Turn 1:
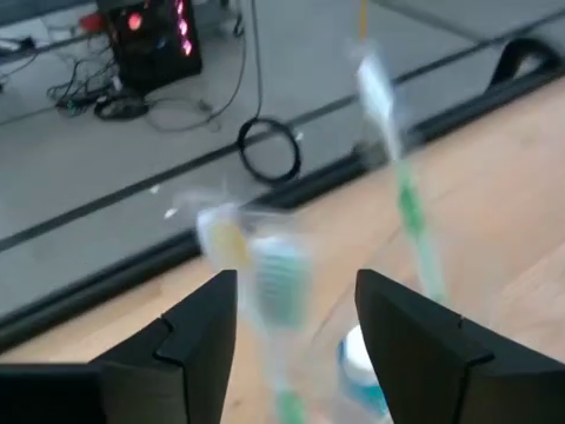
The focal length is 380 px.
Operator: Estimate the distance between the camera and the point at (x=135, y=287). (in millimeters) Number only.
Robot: 309
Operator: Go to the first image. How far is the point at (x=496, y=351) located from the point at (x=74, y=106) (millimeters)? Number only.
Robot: 2476
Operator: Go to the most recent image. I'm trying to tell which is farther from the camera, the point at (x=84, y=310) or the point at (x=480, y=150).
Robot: point at (x=480, y=150)
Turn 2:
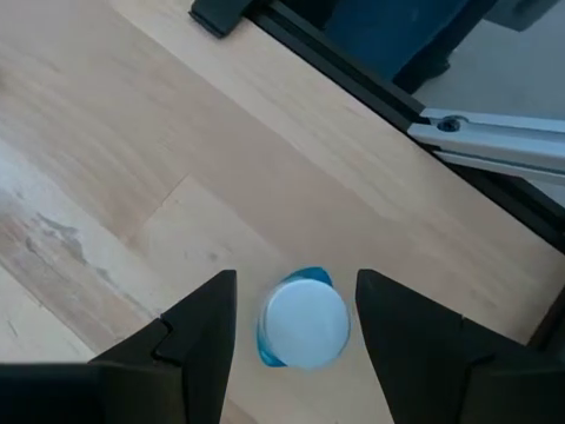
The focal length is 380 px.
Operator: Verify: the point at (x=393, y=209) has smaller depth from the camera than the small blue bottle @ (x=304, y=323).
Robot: No
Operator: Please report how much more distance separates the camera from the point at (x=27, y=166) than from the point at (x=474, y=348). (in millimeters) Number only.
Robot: 123
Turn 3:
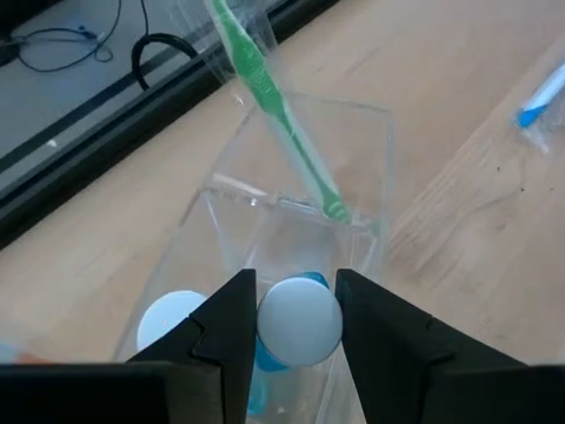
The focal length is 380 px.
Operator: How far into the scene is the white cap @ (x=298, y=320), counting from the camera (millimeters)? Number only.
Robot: 92
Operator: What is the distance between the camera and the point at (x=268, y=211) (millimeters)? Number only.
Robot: 224
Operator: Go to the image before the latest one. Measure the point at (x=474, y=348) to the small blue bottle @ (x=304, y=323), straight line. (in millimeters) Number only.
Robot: 37
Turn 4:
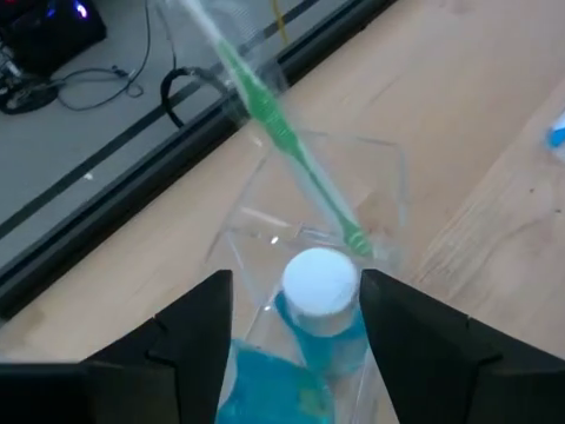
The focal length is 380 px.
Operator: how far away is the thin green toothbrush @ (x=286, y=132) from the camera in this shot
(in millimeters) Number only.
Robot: 155
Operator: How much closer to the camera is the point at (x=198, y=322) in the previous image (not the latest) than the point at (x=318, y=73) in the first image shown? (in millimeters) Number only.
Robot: 2181
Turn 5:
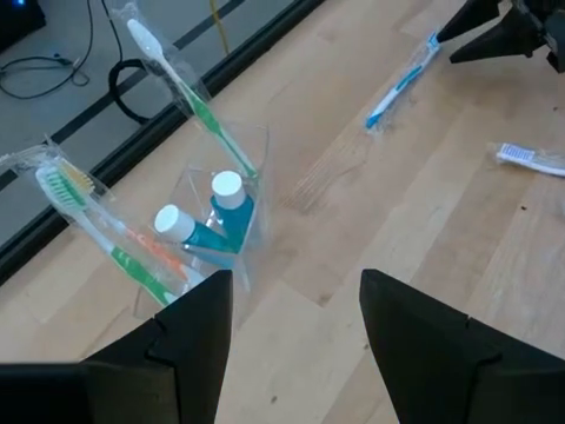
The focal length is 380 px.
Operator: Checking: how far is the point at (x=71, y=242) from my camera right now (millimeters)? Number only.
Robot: 364
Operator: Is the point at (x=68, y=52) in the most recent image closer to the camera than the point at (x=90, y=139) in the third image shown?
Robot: No
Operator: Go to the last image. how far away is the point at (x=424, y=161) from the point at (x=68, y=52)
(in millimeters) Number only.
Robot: 2075
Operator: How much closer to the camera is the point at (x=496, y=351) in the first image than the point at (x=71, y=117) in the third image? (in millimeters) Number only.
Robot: 1388
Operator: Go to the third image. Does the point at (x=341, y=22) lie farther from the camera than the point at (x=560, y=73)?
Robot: Yes
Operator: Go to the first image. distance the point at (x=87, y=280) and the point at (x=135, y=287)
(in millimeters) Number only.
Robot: 38
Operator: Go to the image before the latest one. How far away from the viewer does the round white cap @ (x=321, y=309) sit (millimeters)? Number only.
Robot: 108
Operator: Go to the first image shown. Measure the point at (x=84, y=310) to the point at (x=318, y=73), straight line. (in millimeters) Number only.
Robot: 2183
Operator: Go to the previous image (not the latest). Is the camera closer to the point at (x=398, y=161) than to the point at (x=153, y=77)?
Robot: Yes
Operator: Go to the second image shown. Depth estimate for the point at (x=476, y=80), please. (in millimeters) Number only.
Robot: 217
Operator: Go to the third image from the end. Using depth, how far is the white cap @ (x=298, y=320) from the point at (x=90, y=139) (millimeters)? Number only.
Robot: 202
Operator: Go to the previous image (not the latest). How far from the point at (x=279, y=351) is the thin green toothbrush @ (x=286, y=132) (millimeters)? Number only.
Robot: 111
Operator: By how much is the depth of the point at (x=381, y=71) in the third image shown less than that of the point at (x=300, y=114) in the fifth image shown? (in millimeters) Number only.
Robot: 161
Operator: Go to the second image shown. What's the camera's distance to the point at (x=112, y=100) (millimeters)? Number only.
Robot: 198
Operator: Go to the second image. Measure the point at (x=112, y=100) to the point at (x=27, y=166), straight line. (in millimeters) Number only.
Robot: 55
